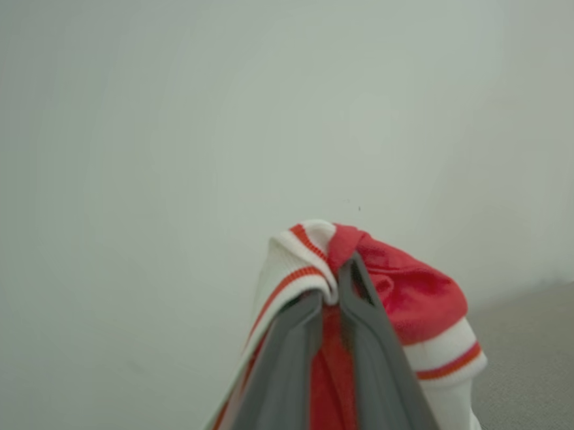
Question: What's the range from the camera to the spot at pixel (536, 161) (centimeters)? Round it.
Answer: about 85 cm

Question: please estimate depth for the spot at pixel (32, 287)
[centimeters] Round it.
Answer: about 42 cm

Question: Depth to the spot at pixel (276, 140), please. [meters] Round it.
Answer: about 0.52 m

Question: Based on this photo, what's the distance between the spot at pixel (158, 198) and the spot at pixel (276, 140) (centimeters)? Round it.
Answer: about 20 cm

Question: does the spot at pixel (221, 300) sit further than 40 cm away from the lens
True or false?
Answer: true

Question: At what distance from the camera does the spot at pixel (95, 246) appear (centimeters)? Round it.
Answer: about 45 cm

